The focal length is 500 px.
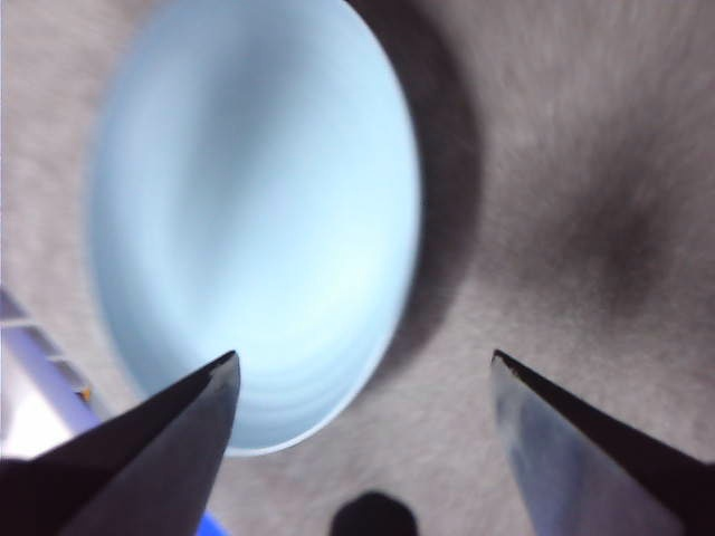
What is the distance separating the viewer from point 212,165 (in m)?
0.252

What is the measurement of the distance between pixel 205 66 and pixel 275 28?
4.8 centimetres

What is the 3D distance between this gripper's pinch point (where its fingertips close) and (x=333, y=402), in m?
0.070

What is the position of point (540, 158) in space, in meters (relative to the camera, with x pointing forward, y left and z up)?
(0.170, -0.058, 0.036)

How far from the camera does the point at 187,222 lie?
266 mm

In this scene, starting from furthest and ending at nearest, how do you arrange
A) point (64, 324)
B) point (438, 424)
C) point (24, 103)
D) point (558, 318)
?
point (24, 103) → point (64, 324) → point (438, 424) → point (558, 318)

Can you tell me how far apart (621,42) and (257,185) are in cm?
15.6

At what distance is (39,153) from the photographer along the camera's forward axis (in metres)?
0.368

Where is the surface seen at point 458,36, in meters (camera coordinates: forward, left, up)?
(0.186, -0.034, 0.085)

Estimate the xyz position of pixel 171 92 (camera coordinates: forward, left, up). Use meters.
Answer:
(0.257, 0.099, 0.089)

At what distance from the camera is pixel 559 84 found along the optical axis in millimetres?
166

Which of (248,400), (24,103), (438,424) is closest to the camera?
(438,424)

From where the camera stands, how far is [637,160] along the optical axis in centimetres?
15.4

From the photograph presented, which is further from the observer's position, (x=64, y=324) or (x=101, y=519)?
(x=64, y=324)

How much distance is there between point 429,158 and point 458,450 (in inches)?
4.33

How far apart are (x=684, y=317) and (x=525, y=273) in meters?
0.047

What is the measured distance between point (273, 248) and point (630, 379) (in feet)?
0.498

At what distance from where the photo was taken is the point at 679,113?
0.484 feet

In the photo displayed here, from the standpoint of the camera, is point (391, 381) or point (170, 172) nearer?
point (391, 381)

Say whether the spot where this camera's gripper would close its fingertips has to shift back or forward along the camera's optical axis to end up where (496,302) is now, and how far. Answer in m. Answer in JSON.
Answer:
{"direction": "forward", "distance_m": 0.045}

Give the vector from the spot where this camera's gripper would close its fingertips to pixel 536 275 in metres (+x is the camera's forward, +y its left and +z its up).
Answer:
(0.037, -0.058, 0.023)

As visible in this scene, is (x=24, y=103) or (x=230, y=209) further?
(x=24, y=103)

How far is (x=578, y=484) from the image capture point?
0.091 meters

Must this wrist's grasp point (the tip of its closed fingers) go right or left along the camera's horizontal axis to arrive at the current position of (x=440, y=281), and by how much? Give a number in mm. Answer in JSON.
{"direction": "right", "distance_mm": 28}

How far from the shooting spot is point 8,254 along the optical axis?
1.320ft

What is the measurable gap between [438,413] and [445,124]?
109 millimetres

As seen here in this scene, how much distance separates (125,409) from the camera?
311 millimetres
